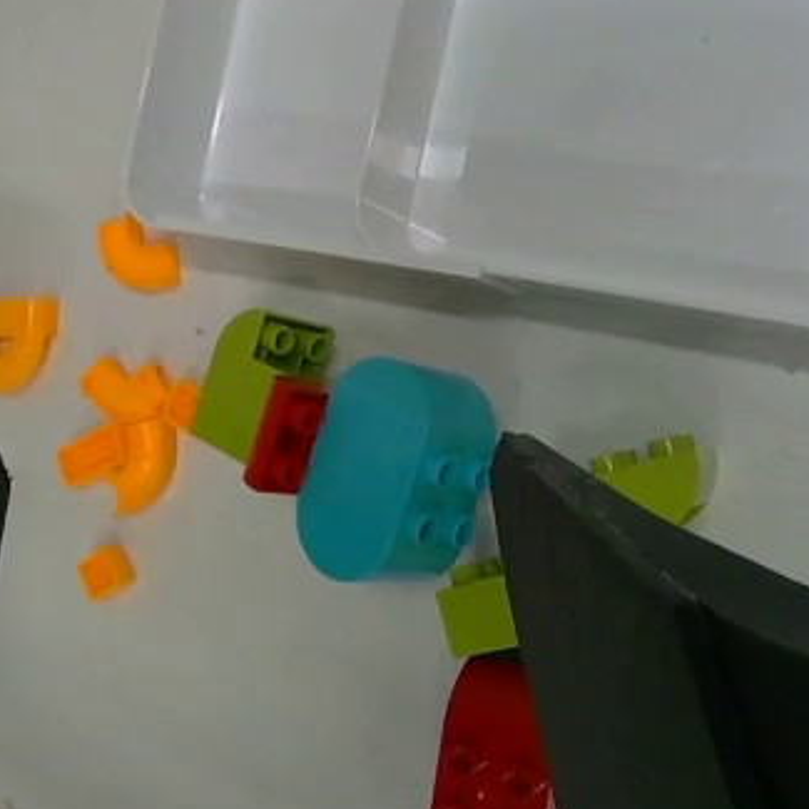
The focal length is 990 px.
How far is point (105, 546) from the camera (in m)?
0.374
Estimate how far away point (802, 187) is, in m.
0.263
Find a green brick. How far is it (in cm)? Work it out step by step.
Position in the image: (262, 344)
Edge pixels: (234, 455), (285, 318)
Apparent size = √((285 − 234)² + (455 − 318)²) = 146 px
Real size ≈ 4.6 cm
Distance from the camera = focal length × real size ÷ apparent size = 990 × 4.6 ÷ 146 = 31.2 cm
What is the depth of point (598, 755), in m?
0.100
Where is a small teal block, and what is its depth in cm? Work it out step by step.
Position in the image: (402, 464)
Edge pixels: (366, 578), (431, 368)
Apparent size = √((431 − 366)² + (578 − 368)²) = 220 px
Real size ≈ 5.9 cm
Distance from the camera = focal length × real size ÷ apparent size = 990 × 5.9 ÷ 220 = 26.6 cm
